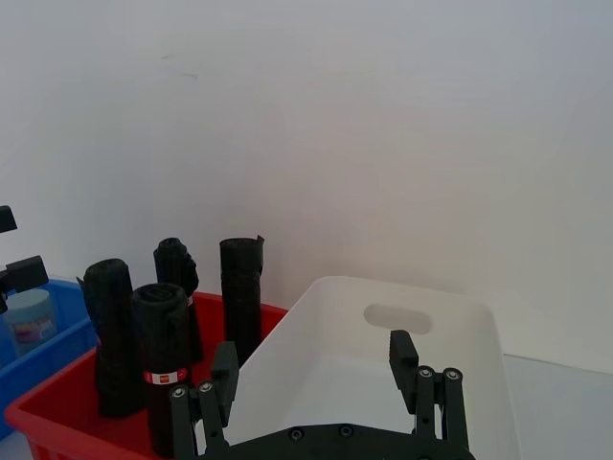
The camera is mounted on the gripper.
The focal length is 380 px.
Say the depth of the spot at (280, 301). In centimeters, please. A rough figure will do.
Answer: The depth is 58 centimeters.
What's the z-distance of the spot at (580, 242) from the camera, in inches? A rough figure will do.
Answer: 17 inches or so.
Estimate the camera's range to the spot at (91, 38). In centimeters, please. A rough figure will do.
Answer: 54 centimeters.
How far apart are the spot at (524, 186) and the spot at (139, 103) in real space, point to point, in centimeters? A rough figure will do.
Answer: ~53 centimeters
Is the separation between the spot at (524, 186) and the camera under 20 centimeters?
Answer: No.
